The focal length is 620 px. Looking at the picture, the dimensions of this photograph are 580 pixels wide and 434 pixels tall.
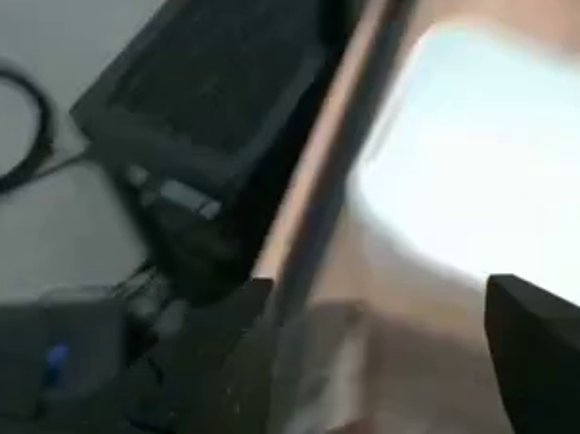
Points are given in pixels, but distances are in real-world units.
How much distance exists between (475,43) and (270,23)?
519mm

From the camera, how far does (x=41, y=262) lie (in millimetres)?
1277

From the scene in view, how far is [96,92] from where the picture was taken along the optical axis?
76.3 centimetres

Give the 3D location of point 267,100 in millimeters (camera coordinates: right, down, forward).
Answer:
(-27, -143, 755)

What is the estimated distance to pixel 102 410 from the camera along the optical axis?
64 mm

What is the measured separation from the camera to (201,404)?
66 millimetres

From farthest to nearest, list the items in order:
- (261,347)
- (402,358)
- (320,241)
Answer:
(320,241) > (402,358) > (261,347)

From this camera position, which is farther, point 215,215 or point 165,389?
point 215,215

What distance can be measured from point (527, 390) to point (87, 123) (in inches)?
28.44

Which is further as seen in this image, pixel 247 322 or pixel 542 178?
pixel 542 178

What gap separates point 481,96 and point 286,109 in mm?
439

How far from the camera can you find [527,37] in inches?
17.50

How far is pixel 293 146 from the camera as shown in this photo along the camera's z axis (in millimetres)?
748

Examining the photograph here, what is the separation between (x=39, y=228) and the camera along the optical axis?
1.312 meters

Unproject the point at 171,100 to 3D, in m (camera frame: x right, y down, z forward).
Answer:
(-0.144, -0.143, 0.757)

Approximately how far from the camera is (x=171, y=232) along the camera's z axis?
0.963 m

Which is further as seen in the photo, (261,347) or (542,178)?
(542,178)

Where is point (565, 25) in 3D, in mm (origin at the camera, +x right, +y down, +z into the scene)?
(207, -144, 450)

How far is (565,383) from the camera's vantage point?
7.7cm

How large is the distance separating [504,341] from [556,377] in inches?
0.66

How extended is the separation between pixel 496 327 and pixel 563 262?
0.684ft

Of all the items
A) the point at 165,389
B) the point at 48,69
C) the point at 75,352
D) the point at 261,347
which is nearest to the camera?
the point at 165,389

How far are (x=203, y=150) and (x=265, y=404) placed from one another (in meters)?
0.643
